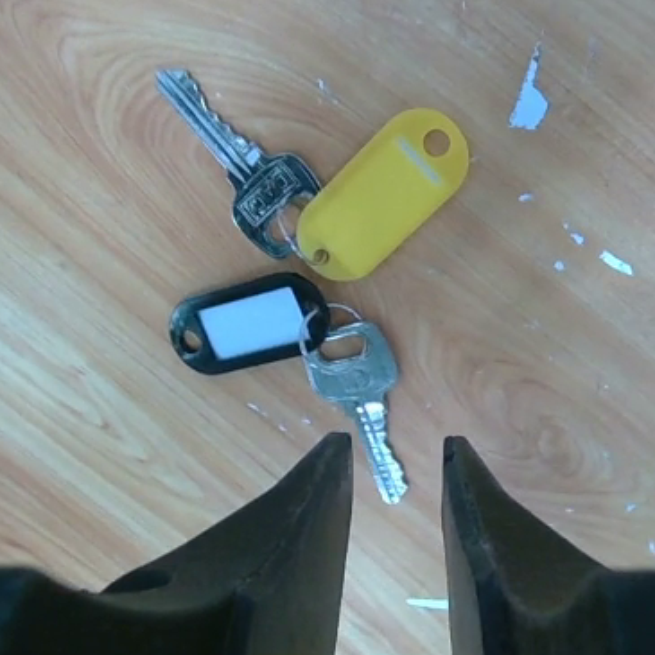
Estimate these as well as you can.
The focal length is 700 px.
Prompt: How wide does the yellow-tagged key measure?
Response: 2.2 cm.

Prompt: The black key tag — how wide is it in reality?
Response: 2.1 cm.

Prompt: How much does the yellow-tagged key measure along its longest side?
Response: 4.8 cm.

